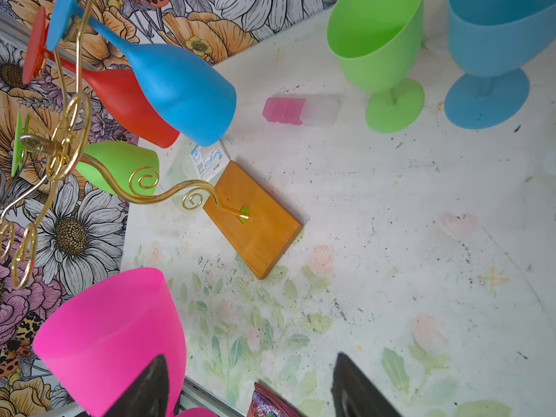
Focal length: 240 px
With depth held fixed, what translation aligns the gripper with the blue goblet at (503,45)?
192 millimeters right, then 120 millimeters up
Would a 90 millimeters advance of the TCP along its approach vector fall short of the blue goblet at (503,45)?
Yes
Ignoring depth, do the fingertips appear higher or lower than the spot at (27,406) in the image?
Higher
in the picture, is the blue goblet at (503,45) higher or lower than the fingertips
Higher
